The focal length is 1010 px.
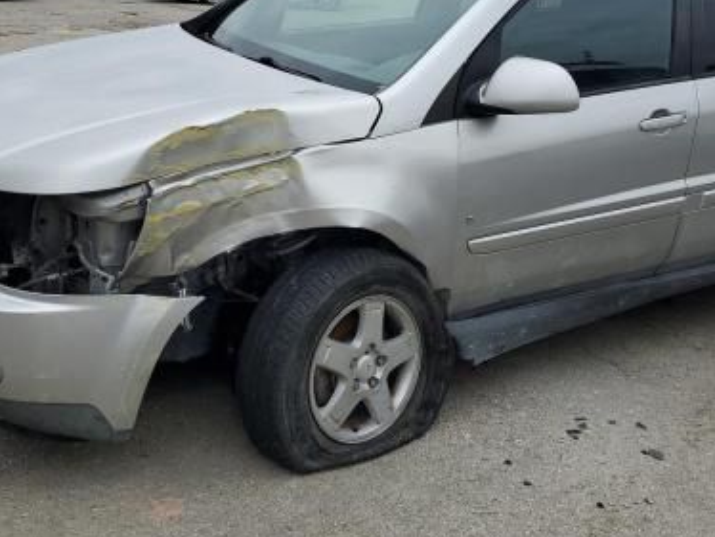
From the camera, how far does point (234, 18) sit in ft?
14.0

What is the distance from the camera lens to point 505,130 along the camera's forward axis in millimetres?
3389

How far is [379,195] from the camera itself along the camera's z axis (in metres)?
3.17

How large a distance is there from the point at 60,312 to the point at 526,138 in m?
1.64

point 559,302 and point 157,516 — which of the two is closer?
point 157,516

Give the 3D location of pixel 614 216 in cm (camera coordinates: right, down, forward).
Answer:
(97, -20, 377)

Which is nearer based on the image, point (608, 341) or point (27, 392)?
point (27, 392)

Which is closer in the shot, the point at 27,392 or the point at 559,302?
the point at 27,392

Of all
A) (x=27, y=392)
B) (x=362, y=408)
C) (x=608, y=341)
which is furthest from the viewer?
(x=608, y=341)

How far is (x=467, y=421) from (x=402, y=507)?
2.04 feet

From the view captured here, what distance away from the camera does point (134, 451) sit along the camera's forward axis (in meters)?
3.40

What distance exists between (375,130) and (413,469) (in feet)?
3.68

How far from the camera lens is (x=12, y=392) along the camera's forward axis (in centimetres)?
287

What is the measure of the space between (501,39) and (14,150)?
1.63m

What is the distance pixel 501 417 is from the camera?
374cm

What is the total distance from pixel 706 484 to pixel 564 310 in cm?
79

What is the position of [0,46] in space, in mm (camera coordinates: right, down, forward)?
(-4639, -2892, 13096)

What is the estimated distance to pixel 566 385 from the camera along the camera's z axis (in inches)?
158

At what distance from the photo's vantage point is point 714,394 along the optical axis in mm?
4012

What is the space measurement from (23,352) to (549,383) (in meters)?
2.09

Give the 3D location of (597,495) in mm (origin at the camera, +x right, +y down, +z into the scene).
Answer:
(774, 730, 3272)

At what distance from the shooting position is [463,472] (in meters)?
3.36

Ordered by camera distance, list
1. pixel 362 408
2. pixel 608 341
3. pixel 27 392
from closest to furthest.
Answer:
pixel 27 392 < pixel 362 408 < pixel 608 341
